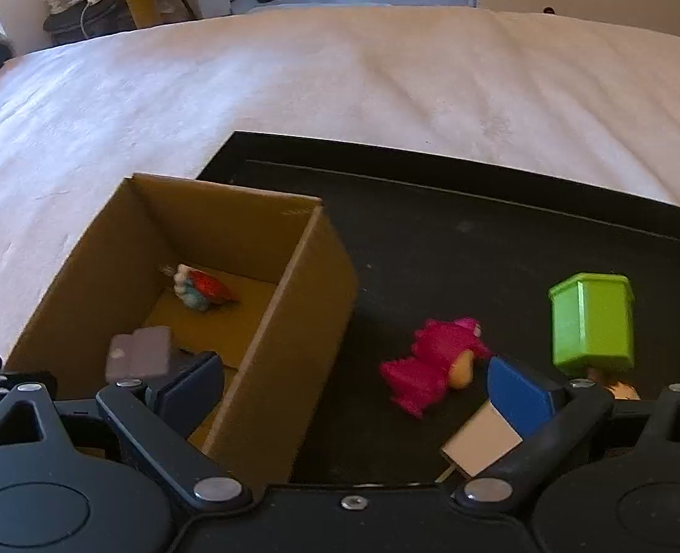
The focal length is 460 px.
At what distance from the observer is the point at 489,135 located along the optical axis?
0.402 meters

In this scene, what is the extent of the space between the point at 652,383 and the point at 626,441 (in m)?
0.213

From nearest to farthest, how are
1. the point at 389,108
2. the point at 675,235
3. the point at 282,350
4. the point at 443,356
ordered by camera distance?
the point at 282,350, the point at 443,356, the point at 675,235, the point at 389,108

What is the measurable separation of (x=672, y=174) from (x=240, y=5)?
2.106 m

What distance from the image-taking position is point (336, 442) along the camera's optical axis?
26.0 centimetres

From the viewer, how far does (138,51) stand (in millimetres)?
687

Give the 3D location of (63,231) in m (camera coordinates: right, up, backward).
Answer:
(-0.290, 0.042, -0.415)

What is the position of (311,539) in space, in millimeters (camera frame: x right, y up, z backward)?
(-4, -33, -50)

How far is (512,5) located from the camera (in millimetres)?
1298

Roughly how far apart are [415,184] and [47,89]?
2.505 feet

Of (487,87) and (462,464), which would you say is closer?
(462,464)

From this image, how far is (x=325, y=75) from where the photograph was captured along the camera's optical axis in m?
0.507

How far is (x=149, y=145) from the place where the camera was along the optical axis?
48.0 centimetres

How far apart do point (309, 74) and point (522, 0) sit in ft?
3.993

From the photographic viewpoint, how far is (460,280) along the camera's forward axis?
1.001 ft

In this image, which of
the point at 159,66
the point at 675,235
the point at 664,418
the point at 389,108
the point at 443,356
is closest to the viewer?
the point at 664,418

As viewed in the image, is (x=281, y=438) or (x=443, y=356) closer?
(x=281, y=438)

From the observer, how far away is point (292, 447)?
232 mm

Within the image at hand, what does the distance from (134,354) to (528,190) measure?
0.965ft

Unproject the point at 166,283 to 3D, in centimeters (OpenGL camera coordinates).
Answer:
(-13.4, -0.6, -33.5)

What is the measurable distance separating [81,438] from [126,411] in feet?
0.047

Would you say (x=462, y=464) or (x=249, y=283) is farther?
(x=249, y=283)

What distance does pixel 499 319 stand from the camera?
0.284 metres
